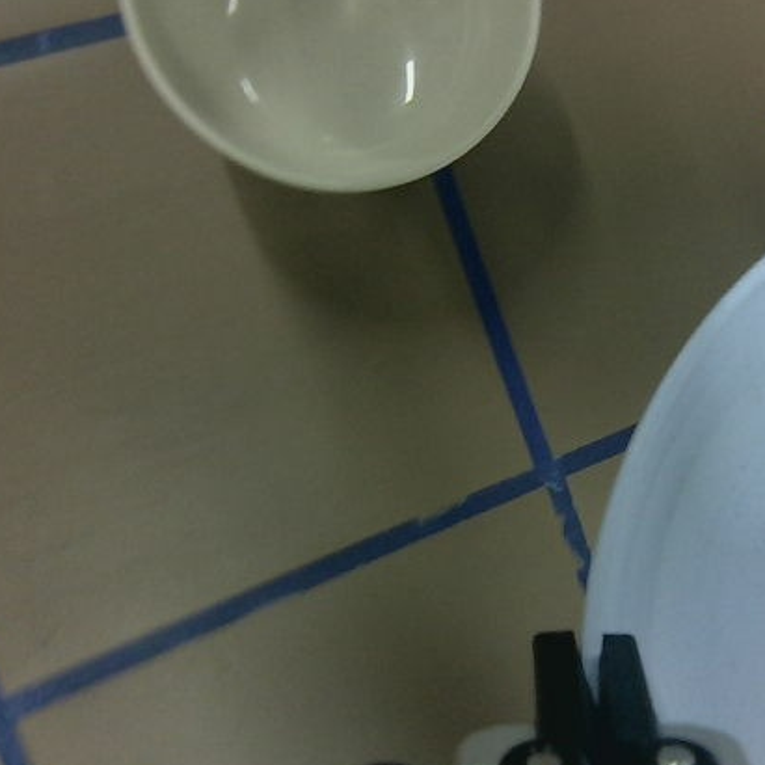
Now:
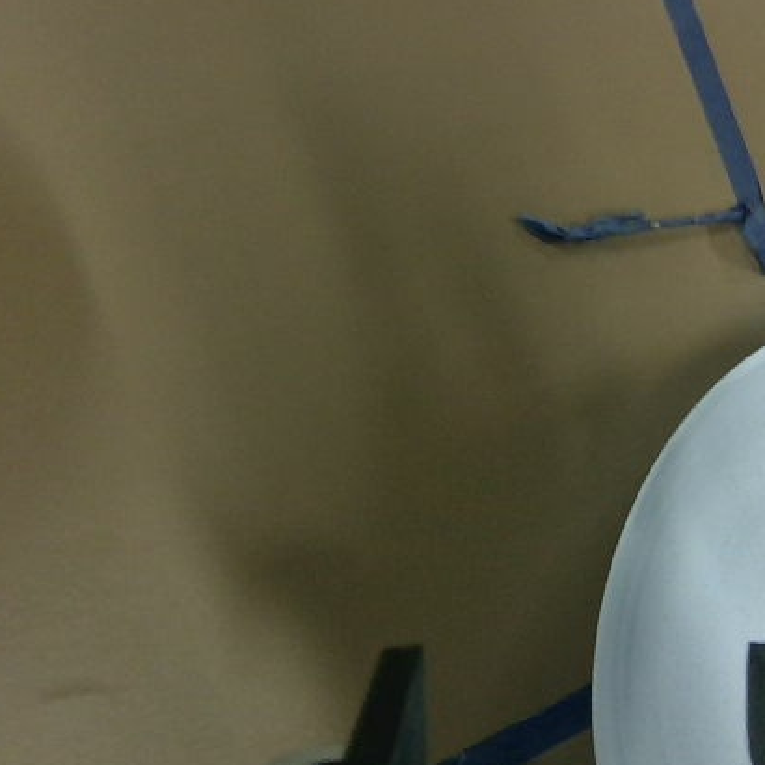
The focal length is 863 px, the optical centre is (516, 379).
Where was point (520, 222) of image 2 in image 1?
out of view
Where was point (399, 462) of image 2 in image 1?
[714, 236]
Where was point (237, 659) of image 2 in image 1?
[645, 326]
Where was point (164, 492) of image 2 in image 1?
[611, 245]
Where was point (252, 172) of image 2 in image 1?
[644, 85]
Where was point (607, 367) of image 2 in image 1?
out of view
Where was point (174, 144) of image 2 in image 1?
[609, 71]
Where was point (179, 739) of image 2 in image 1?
[622, 360]
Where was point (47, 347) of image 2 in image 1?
[560, 172]
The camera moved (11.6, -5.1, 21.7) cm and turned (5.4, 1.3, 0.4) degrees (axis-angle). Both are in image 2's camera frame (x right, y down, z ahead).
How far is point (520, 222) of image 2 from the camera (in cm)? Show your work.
Match in image 1: out of view, so can't triangulate
Depth by eye ≈ 23.3 cm
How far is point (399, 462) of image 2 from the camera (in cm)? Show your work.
Match in image 1: (714, 236)
Lens distortion: small
Corrected for the turn = (714, 236) rotated by (-5.4, -1.3, -0.4) degrees = (691, 318)
Parallax in x = 691 - 399 = 292 px
Pixels from centre = 691 - 516 = 175 px
Depth = (focal length · move right - pixels from centre · move ahead) / parallax = (863 · 11.6 - 175 · 21.7) / 292 = (10010.8 - 3797.5) / 292 = 6213.3 / 292 = 21.3 cm
